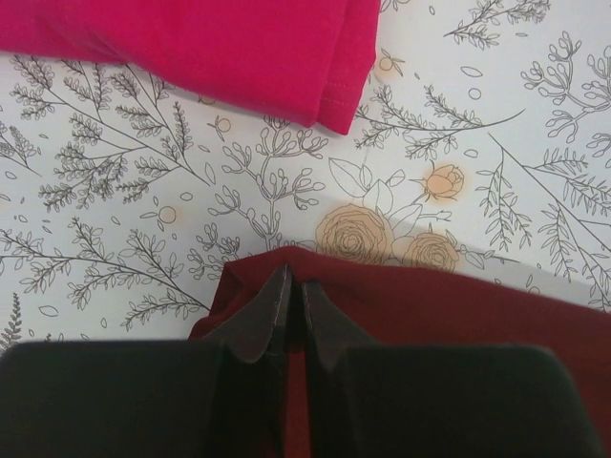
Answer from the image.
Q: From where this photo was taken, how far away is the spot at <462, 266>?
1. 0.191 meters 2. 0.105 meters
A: 1
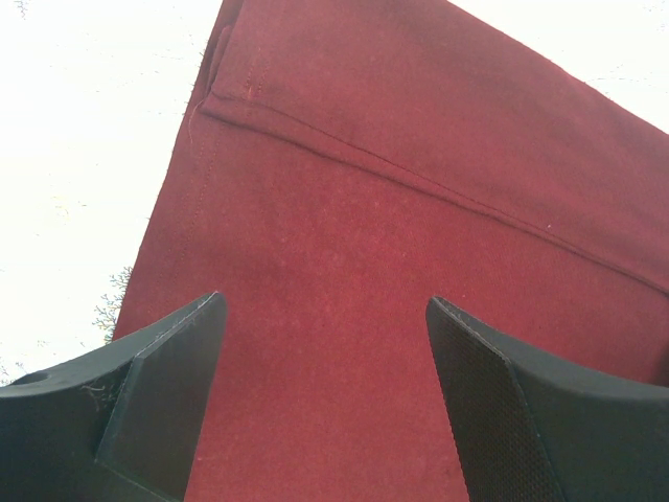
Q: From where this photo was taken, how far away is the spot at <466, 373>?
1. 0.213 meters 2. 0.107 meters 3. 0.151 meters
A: 2
